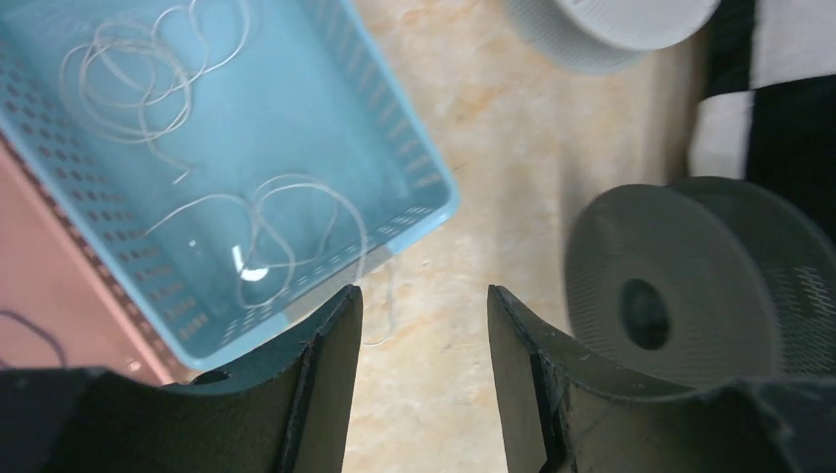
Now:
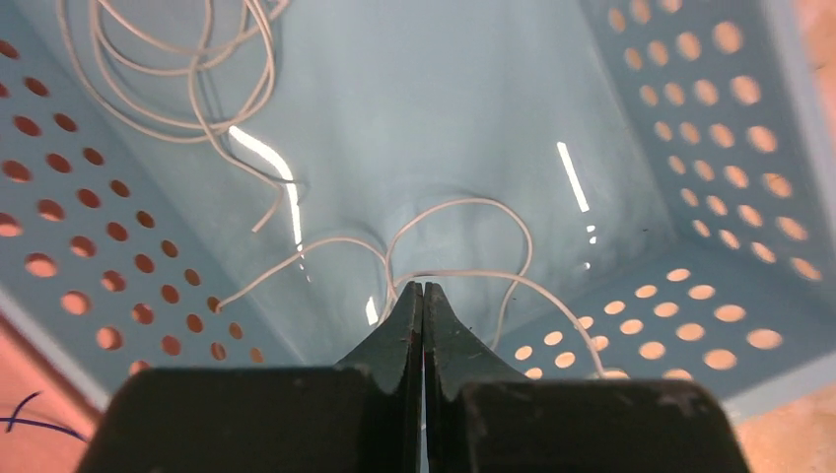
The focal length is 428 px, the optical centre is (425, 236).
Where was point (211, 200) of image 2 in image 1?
[142, 177]
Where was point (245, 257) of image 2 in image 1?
[161, 213]
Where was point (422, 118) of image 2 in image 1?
[272, 134]
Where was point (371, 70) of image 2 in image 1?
[244, 109]
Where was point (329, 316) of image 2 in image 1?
[215, 251]
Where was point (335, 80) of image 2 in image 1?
[224, 113]
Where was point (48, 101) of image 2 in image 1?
[54, 110]
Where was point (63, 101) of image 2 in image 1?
[60, 113]
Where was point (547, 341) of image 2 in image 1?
[347, 250]
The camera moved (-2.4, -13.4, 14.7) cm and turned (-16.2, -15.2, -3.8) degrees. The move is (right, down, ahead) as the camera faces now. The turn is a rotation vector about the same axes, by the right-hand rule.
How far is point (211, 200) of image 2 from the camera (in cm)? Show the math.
Same point in image 1: (142, 177)
Lens distortion: small
Corrected for the turn = (142, 177) rotated by (16.2, 15.2, 3.8) degrees = (276, 46)
Parallax in y = 46 - 200 = -154 px
Pixels from centre = 46 - 236 = -190 px
Depth = (focal length * move down - pixels from centre * move ahead) / parallax = (428 * (-13.4) - (-190) * 14.7) / (-154) = (-5735.2 - (-2793)) / (-154) = -2942.2 / (-154) = 19.1 cm
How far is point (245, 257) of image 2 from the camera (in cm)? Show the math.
Same point in image 1: (161, 213)
Lens distortion: small
Corrected for the turn = (161, 213) rotated by (16.2, 15.2, 3.8) degrees = (294, 83)
Parallax in y = 83 - 257 = -174 px
Pixels from centre = 83 - 236 = -153 px
Depth = (focal length * move down - pixels from centre * move ahead) / parallax = (428 * (-13.4) - (-153) * 14.7) / (-174) = (-5735.2 - (-2249.1)) / (-174) = -3486.1 / (-174) = 20.0 cm
